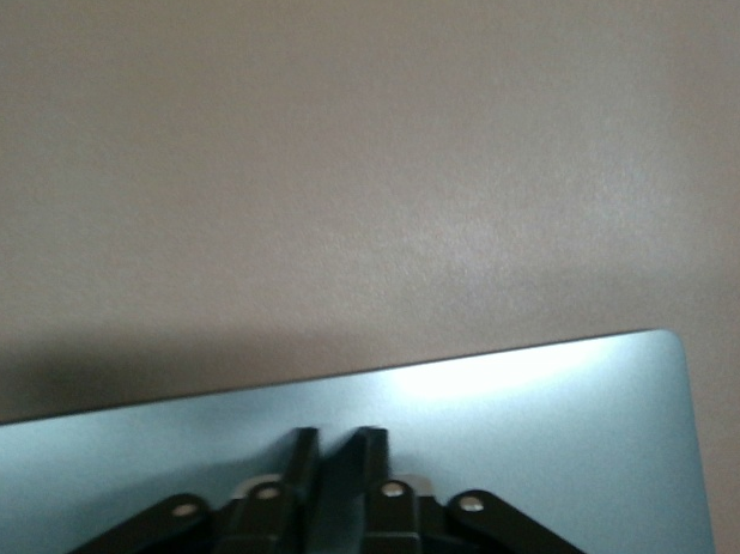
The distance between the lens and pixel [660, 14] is 21 cm.
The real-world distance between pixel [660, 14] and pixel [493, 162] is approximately 11 cm.
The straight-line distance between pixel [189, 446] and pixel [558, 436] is 14 cm.
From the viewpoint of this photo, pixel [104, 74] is 17 cm away.
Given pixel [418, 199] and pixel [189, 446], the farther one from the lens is pixel [418, 199].
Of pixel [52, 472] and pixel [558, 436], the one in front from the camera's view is pixel [52, 472].
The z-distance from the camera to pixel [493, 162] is 19 cm.
